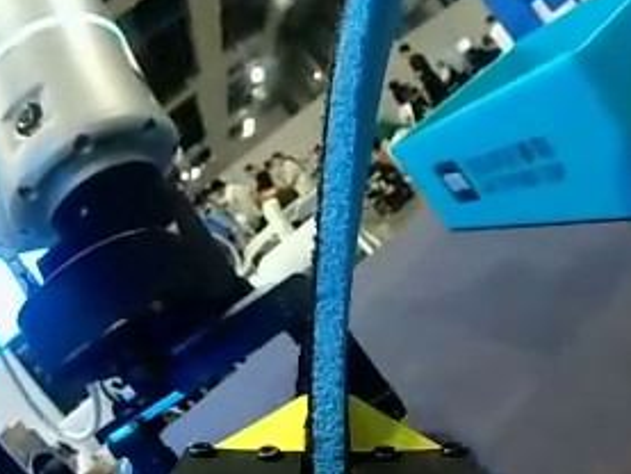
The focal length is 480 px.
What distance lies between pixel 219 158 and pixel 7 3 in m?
7.081

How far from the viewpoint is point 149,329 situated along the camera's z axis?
18.0 centimetres

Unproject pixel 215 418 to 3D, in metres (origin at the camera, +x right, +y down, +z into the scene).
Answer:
(-0.148, 0.266, 0.660)

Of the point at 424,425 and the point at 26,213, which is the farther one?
the point at 424,425

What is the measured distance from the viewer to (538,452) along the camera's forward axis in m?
0.219

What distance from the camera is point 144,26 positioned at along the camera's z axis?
600.8cm

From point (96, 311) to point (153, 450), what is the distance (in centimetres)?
7.6

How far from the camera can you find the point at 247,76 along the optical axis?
7.235 metres

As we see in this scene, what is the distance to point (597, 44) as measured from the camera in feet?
0.914

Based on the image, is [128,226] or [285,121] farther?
[285,121]

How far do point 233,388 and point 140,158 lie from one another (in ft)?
1.973

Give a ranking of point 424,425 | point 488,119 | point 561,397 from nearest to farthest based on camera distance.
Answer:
point 561,397 < point 424,425 < point 488,119

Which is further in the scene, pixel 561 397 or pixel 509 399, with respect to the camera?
pixel 509 399

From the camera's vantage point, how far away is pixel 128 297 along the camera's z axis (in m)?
0.175

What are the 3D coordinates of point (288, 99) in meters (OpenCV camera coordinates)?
(-0.432, -2.142, 7.252)

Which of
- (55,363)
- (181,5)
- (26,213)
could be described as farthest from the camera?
(181,5)

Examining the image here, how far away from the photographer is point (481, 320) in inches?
15.25

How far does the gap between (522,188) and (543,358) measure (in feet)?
0.664

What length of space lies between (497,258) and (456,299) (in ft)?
0.198

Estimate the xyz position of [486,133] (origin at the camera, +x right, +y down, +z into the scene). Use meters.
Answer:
(0.159, -0.096, 0.420)

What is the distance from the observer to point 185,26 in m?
6.565

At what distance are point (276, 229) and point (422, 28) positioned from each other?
192.20 inches

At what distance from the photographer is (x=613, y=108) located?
0.282 metres
